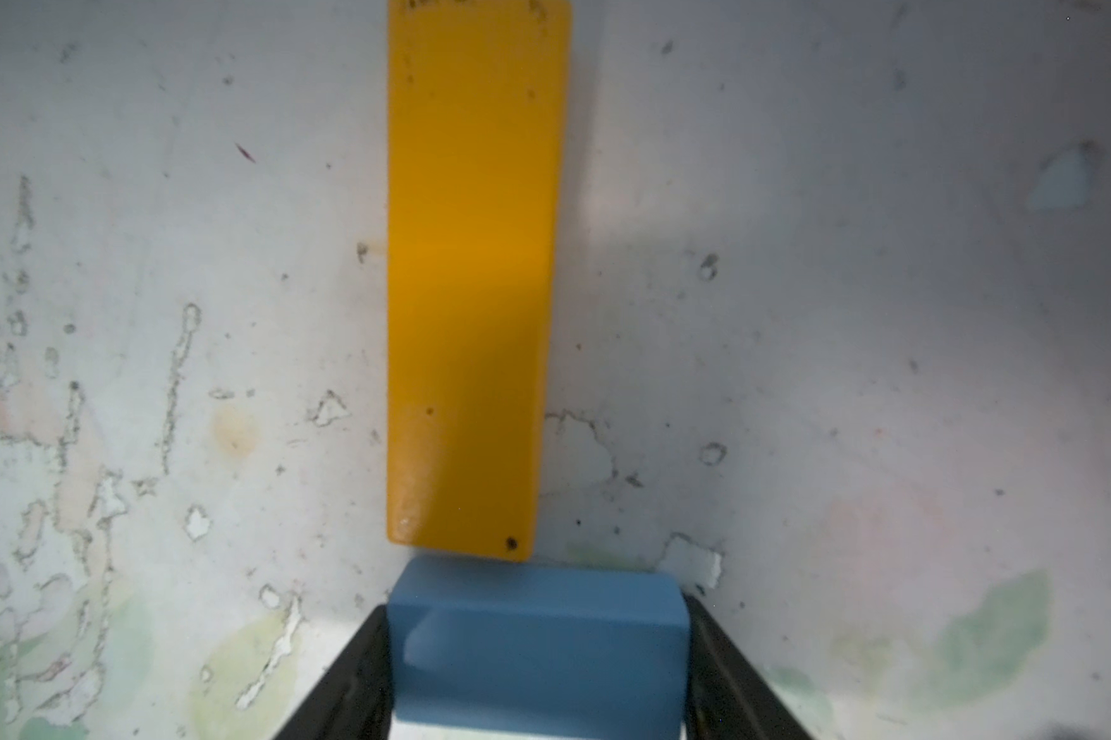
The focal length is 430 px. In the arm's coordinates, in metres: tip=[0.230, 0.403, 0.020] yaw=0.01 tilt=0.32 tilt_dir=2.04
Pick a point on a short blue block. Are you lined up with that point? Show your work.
Short blue block: at (535, 638)
Spot straight below the gripper: (522, 613)
Gap right in the picture ~ 0.004 m
Gap up in the picture ~ 0.007 m (as if seen from straight overhead; perspective puts the point's pixel below the landing spot)
Picture right, in the arm's axes = (cos(yaw), sin(yaw)) = (cos(0.01), sin(0.01)) = (1.000, 0.010)
Picture up, in the arm's axes = (-sin(yaw), cos(yaw)) = (-0.010, 1.000)
Move = gap right * picture right + gap up * picture up = 0.004 * (1.000, 0.010) + 0.007 * (-0.010, 1.000) = (0.004, 0.007) m
New position = tip + move = (0.230, 0.403) + (0.004, 0.007) = (0.234, 0.410) m
Length of the move = sqrt(0.004**2 + 0.007**2) = 0.008 m
Lined up (within 0.02 m)? 0.008 < 0.02, so yes
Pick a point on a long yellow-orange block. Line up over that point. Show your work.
Long yellow-orange block: at (473, 263)
Spot straight below the gripper: (522, 613)
Gap right in the picture ~ -0.007 m
Gap up in the picture ~ 0.070 m
Picture right, in the arm's axes = (cos(yaw), sin(yaw)) = (cos(0.01), sin(0.01)) = (1.000, 0.010)
Picture up, in the arm's axes = (-sin(yaw), cos(yaw)) = (-0.010, 1.000)
Move = gap right * picture right + gap up * picture up = -0.007 * (1.000, 0.010) + 0.070 * (-0.010, 1.000) = (-0.008, 0.070) m
New position = tip + move = (0.230, 0.403) + (-0.008, 0.070) = (0.222, 0.473) m
Length of the move = sqrt((-0.008)**2 + 0.070**2) = 0.070 m
Lined up already (within 0.02 m)? 0.070 >= 0.02, so no
